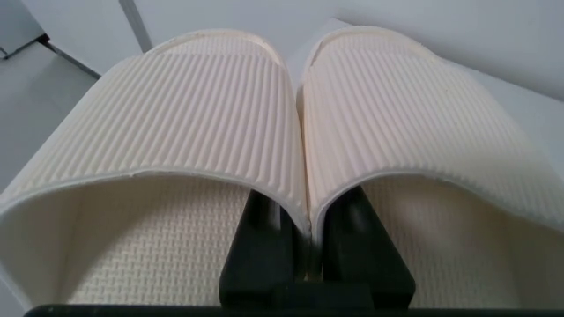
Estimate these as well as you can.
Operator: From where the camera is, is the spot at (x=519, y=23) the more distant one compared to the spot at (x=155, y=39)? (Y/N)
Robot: N
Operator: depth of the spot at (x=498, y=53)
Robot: 36.1 centimeters
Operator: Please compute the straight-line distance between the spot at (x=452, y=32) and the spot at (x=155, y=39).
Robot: 71.8 centimeters
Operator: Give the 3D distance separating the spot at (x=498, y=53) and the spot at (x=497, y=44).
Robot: 1.2 centimeters
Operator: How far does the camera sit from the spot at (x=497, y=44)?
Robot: 35.6 centimeters
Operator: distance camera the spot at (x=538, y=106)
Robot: 37.3 centimeters
